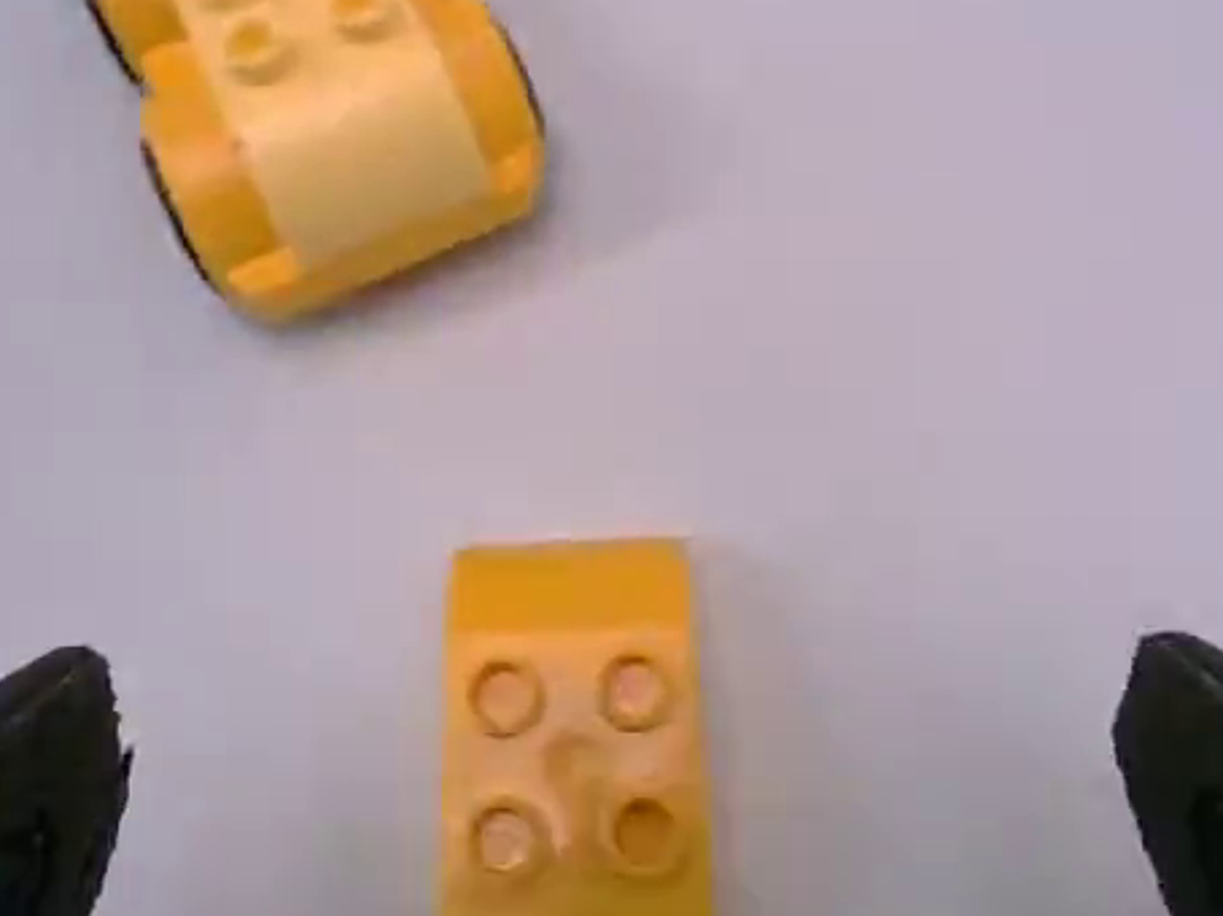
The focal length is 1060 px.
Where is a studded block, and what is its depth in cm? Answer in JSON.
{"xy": [575, 747], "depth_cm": 12.3}
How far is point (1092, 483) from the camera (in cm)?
16.3
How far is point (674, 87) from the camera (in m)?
0.200
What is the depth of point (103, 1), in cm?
16.8
